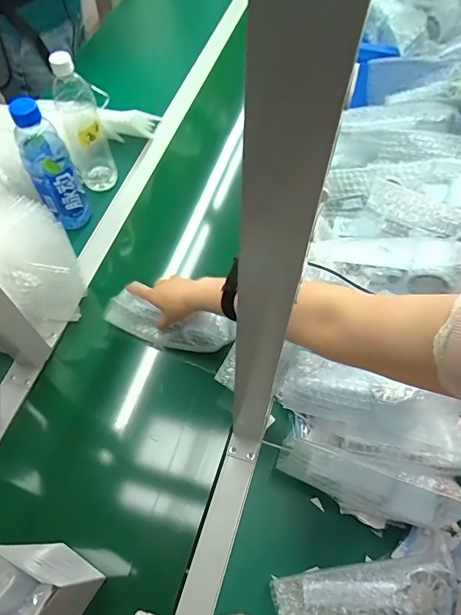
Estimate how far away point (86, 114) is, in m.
0.676
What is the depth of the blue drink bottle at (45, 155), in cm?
67.4
